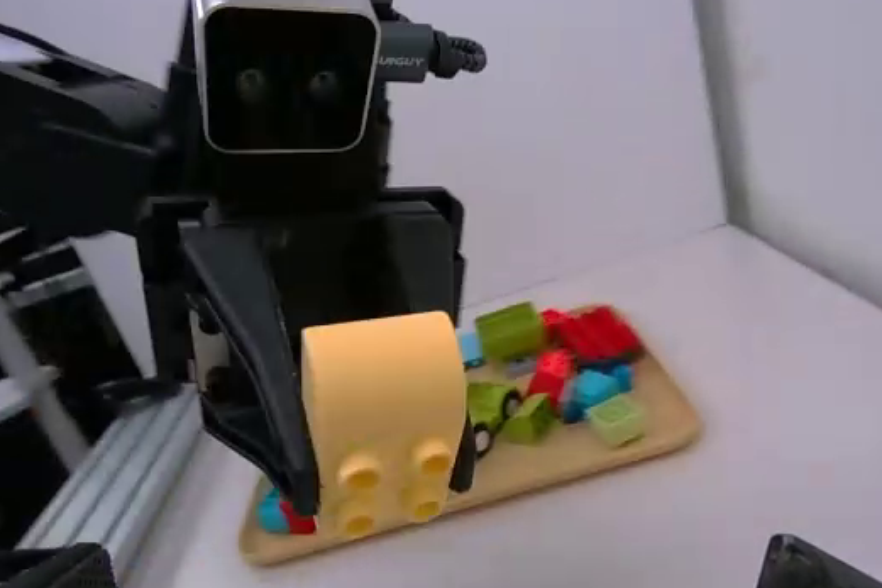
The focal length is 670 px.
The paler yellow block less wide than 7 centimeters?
Yes.
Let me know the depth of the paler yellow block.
Around 13.3 centimeters.
